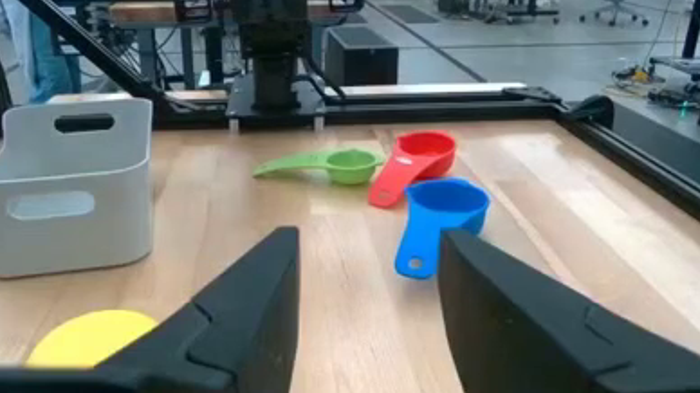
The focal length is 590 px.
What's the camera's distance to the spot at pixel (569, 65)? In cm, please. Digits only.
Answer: 415.7
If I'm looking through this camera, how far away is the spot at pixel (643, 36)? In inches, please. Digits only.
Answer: 194.4
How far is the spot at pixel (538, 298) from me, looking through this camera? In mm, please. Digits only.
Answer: 81
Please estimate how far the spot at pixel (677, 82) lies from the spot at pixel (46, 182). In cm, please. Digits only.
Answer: 442.3
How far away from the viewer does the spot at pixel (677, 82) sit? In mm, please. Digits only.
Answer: 4036
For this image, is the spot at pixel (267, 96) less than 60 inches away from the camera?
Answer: Yes
